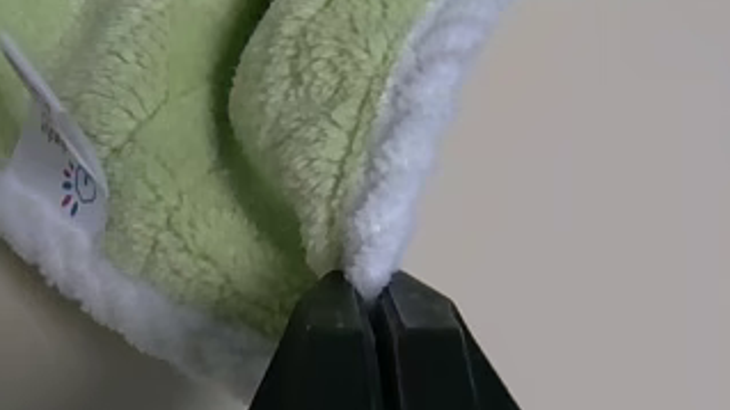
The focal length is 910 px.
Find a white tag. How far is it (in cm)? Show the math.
Position in the image: (53, 161)
Endpoints: (8, 166), (70, 118)
Size in pixels = √((70 - 8)² + (166 - 118)²) = 78 px
Physical size ≈ 1.3 cm
Depth = focal length × physical size / size in pixels = 910 × 1.3 / 78 = 15.2 cm
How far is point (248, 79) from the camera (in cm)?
14.2
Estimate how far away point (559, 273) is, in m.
0.207
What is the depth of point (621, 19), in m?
0.226
